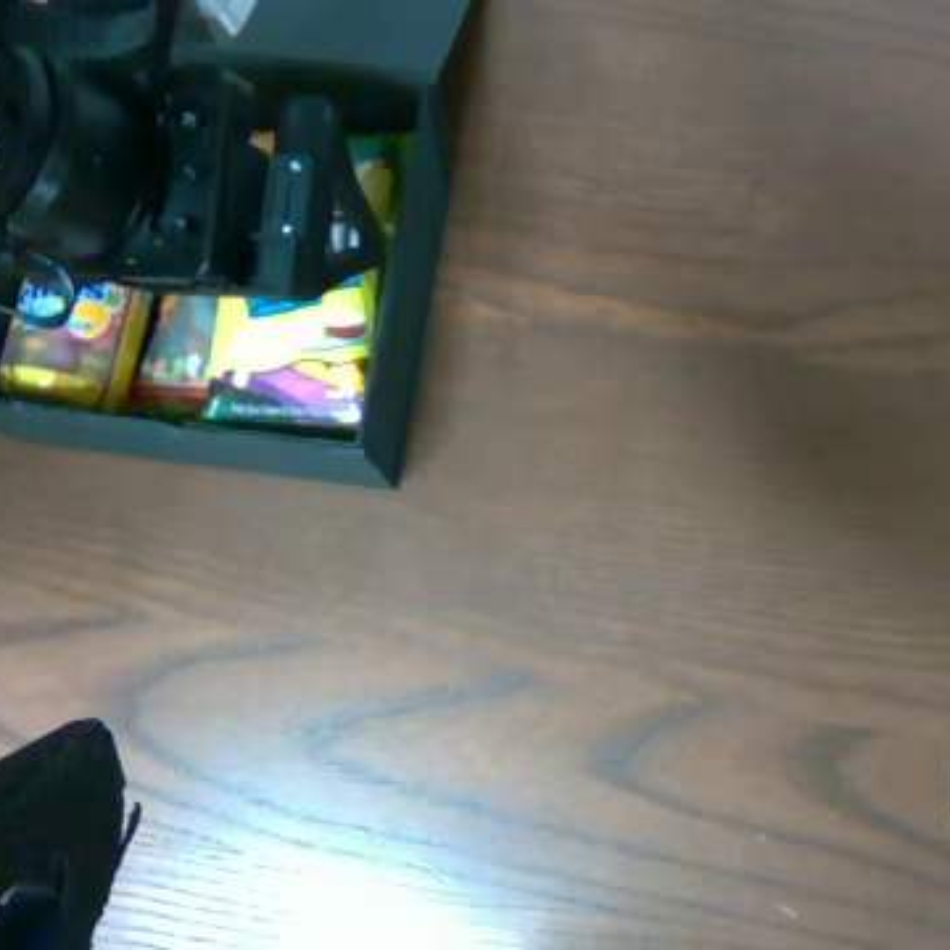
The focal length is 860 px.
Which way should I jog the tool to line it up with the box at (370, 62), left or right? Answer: left
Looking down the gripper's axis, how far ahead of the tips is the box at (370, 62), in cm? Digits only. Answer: 37.3
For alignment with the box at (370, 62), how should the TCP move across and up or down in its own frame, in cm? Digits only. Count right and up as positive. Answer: [-7.5, 8.0]
